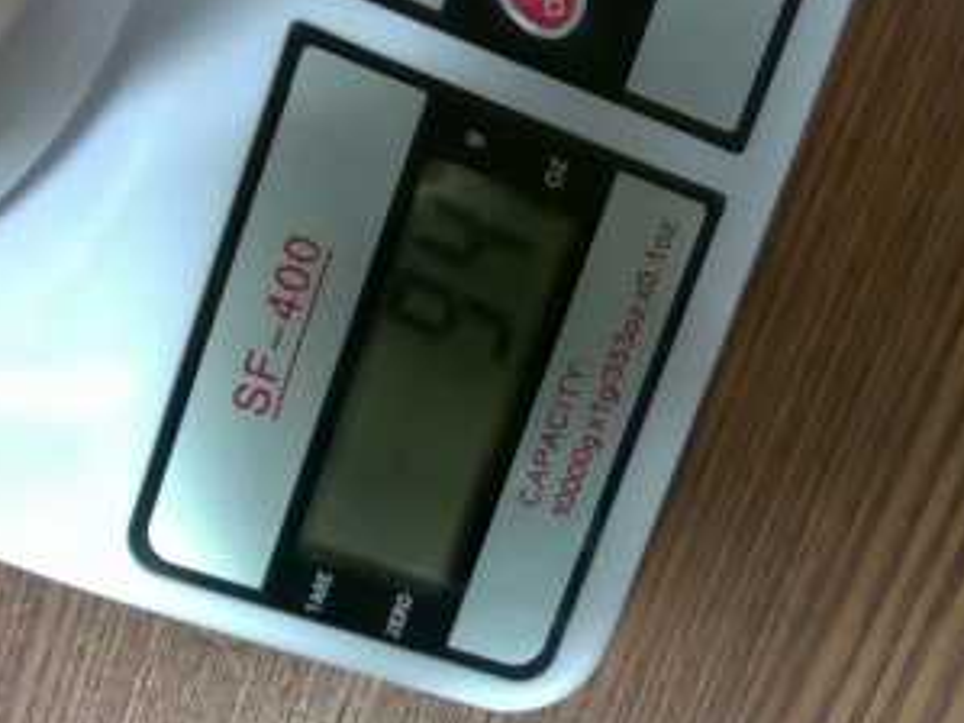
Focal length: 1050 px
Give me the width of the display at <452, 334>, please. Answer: 21 mm
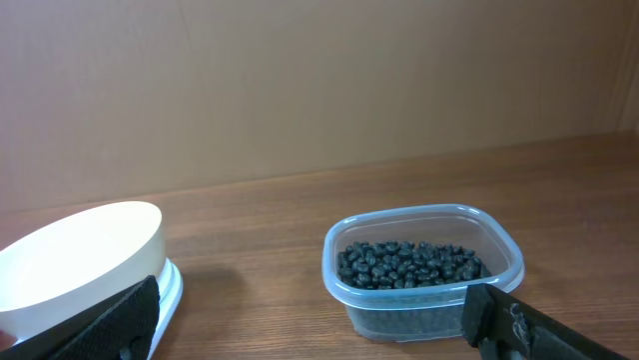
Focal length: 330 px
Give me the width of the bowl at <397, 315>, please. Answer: 152 mm
